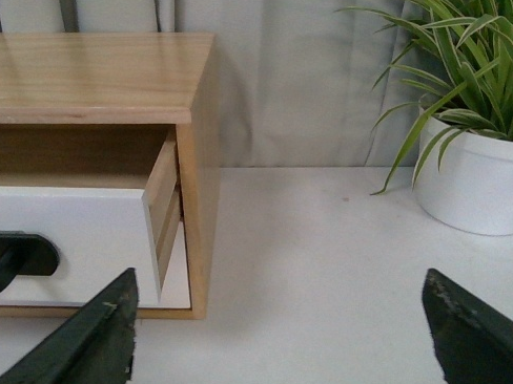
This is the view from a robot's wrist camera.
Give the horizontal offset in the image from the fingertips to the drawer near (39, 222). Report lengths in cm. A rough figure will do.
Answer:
11 left
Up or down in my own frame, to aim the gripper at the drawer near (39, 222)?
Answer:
down
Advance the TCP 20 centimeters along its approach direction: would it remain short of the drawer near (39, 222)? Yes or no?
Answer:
no
